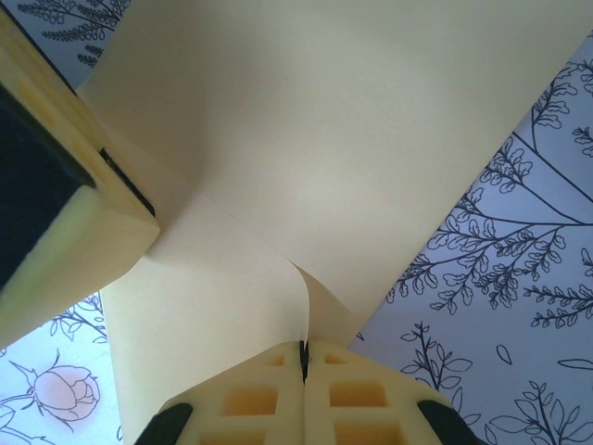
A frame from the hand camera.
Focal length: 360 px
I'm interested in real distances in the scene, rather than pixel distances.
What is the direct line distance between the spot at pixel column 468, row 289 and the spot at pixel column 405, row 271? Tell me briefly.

It's about 16 mm.

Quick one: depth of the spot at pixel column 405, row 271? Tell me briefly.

Somewhere near 93 mm.

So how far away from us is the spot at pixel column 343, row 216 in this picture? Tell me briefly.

Roughly 93 mm.

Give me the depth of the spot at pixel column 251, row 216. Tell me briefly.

95 mm or so.

